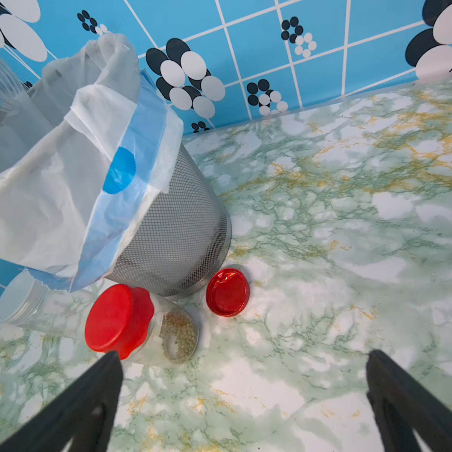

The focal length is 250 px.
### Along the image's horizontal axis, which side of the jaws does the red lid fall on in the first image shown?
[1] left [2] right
1

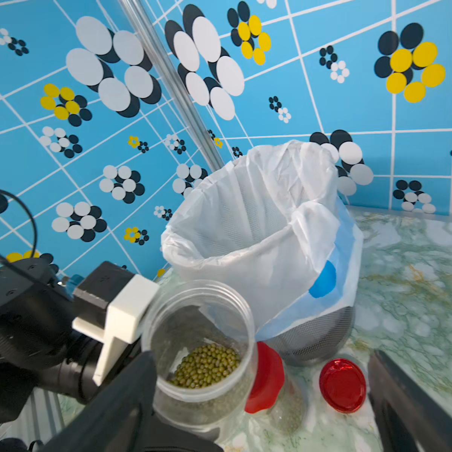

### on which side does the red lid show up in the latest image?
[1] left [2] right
2

